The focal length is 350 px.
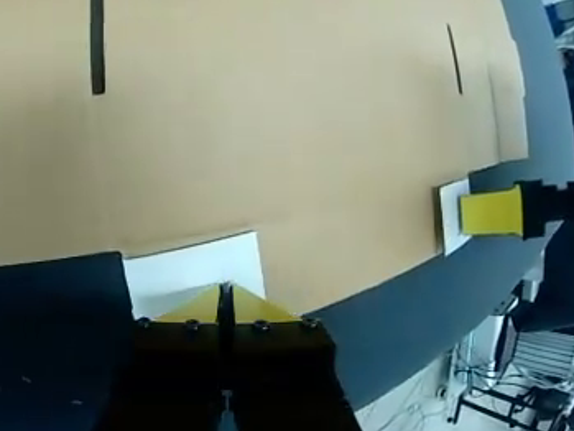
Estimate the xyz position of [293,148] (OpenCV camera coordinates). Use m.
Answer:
(0.003, -0.024, 0.124)

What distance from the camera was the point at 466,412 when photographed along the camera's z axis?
1.885m

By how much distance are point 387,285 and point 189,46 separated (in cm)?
13.0

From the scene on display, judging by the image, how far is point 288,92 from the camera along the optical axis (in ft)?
0.401

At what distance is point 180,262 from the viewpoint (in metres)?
0.105

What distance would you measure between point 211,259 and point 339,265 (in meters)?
0.054

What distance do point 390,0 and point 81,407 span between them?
22.8cm

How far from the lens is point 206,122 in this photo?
0.106 meters

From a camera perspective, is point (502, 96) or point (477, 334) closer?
point (502, 96)

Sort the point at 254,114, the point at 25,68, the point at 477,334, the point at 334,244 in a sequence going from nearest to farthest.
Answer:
the point at 25,68 → the point at 254,114 → the point at 334,244 → the point at 477,334

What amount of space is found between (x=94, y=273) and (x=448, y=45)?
0.729 ft

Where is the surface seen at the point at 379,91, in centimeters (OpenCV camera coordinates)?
(4.4, -5.5, 14.7)

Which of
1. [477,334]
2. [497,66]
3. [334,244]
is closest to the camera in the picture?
[334,244]

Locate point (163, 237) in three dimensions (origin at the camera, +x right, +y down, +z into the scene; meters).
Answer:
(-0.037, 0.007, 0.102)

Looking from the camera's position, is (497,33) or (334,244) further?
(497,33)

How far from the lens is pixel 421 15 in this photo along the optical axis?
16.9 cm

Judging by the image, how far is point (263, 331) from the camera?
0.263 ft

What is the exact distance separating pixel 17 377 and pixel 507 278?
1.019 ft

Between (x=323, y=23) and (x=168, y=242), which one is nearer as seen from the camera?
(x=168, y=242)

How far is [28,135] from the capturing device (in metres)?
0.077

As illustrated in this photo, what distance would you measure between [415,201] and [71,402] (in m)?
0.167

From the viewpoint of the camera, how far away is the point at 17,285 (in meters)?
0.078

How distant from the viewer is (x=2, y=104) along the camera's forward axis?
0.072 metres
